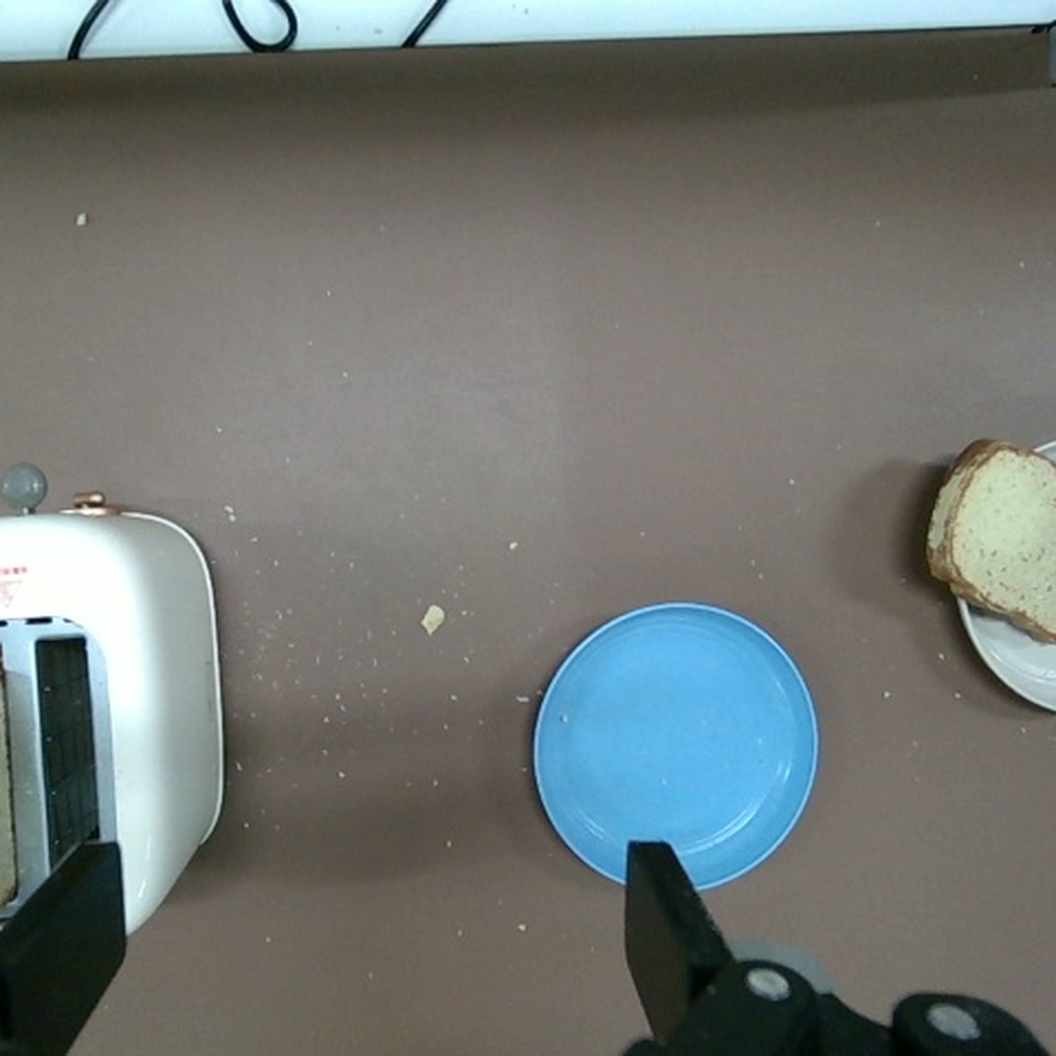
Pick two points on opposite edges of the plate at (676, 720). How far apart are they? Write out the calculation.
Real size ~ 19.5 cm
Opposite edges: (535, 732), (814, 755)
Apparent size = sqrt((814 - 535)**2 + (755 - 732)**2) = 280 px
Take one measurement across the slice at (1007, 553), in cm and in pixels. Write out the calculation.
Real size ~ 10.9 cm
Opposite edges: (981, 606), (1053, 462)
Apparent size = sqrt((1053 - 981)**2 + (606 - 462)**2) = 161 px
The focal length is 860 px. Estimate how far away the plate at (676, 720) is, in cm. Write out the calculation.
Distance = focal length * real size / apparent size = 860 * 19.5 / 280 = 59.9 cm
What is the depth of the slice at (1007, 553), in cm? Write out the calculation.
Distance = focal length * real size / apparent size = 860 * 10.9 / 161 = 58.2 cm
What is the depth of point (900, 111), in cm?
61.1
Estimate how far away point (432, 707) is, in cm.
58.9
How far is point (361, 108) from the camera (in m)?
0.587
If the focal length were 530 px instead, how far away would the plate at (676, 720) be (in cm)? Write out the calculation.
Distance = focal length * real size / apparent size = 530 * 19.5 / 280 = 36.9 cm
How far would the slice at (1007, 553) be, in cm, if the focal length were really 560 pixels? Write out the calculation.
Distance = focal length * real size / apparent size = 560 * 10.9 / 161 = 37.9 cm
